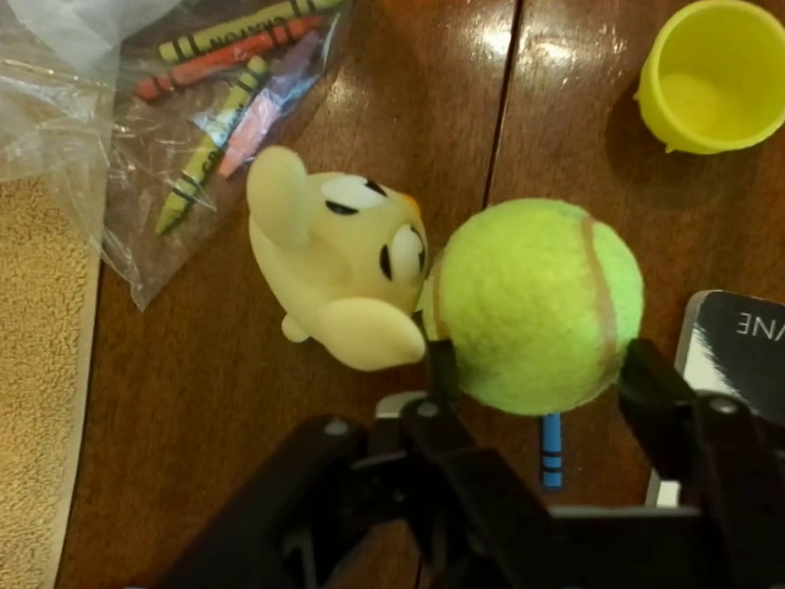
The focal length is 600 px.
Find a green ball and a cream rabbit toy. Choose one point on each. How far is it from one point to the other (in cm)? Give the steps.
Green ball: at (532, 293), depth: about 14.6 cm
Cream rabbit toy: at (336, 230), depth: about 16.2 cm
Difference across the image: about 5.3 cm
Depth difference = 16.2 - 14.6 = 1.6 cm
Straight-line distance = sqrt(difference across the image^2 + depth difference^2) = sqrt(5.3^2 + 1.6^2) = 5.5 cm
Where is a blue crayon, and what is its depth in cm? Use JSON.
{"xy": [550, 483], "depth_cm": 25.6}
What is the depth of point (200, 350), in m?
0.25
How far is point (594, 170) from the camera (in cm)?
26.3
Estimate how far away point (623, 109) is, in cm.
26.4
